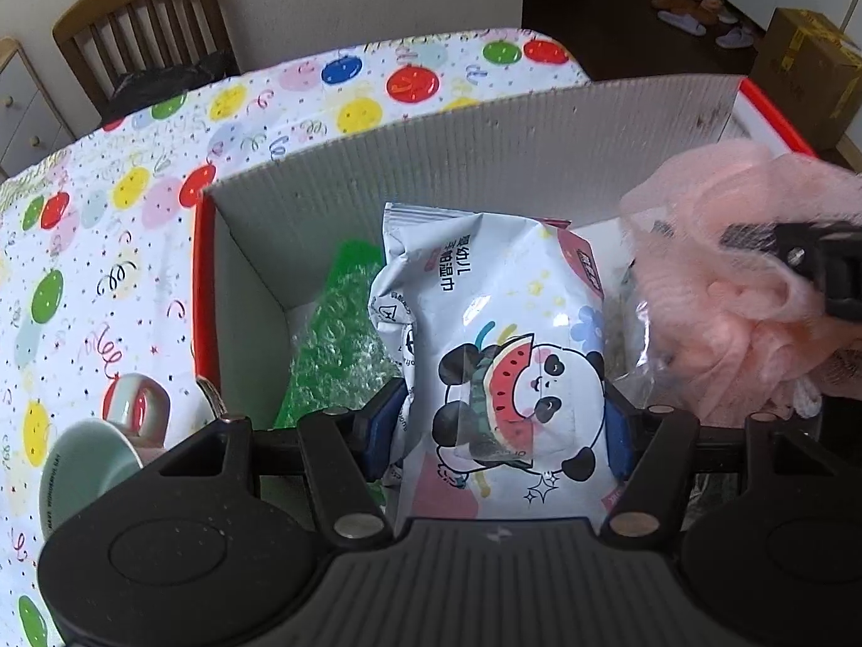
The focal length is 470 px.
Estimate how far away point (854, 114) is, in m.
1.275
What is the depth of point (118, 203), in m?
0.296
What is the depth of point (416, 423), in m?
0.133
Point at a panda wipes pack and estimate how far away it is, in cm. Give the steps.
Location: (486, 308)
Edge pixels: (402, 372), (602, 356)
Apparent size = sqrt((602 - 402)**2 + (372 - 356)**2) = 201 px
Actual size ~ 5.8 cm
Distance = focal length * actual size / apparent size = 470 * 5.8 / 201 = 13.6 cm
